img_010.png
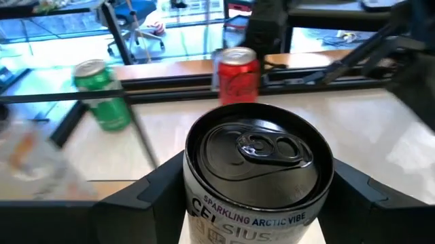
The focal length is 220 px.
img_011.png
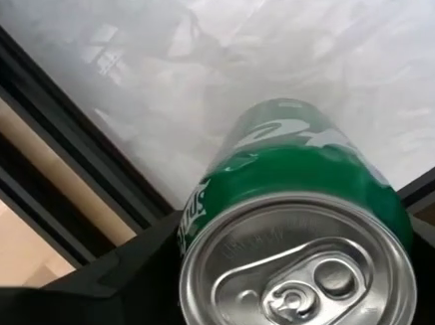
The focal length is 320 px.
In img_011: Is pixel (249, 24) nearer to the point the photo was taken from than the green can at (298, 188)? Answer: No
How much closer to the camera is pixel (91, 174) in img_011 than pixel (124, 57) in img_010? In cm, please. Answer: 179 centimetres
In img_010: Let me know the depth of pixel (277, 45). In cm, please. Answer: 37 centimetres
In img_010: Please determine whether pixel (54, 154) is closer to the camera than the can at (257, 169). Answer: No
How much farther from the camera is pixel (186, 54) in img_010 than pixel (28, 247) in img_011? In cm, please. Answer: 218 centimetres
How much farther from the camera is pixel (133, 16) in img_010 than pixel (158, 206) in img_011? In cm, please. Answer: 197 centimetres
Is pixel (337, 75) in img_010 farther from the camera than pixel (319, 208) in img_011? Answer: Yes
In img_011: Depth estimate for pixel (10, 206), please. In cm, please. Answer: 23 centimetres
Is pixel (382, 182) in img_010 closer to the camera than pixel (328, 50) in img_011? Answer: No
